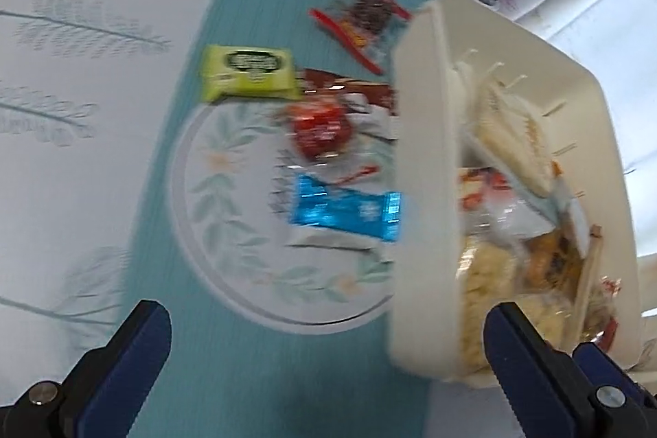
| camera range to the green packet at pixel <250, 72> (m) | 0.31 |
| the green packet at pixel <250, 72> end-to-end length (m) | 0.07 |
